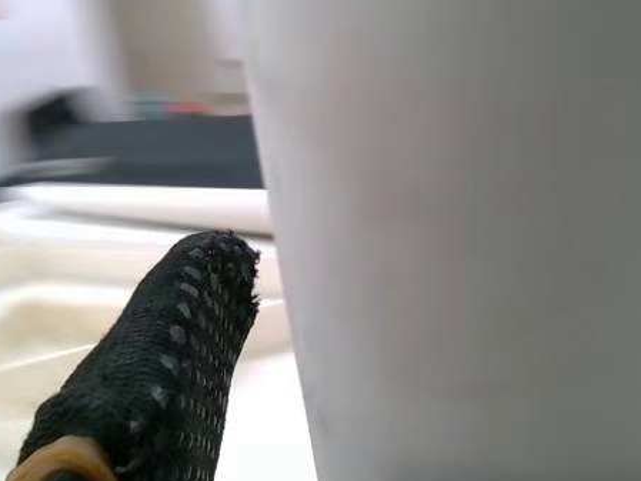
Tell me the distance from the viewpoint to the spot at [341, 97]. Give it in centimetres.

5.3 cm

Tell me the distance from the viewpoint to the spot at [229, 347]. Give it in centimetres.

8.3 cm

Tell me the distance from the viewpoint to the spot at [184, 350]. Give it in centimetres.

6.8 cm

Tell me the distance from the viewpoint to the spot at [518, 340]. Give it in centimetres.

5.9 cm

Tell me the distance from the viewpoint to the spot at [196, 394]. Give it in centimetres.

6.7 cm

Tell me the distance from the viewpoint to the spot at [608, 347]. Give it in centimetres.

5.8 cm

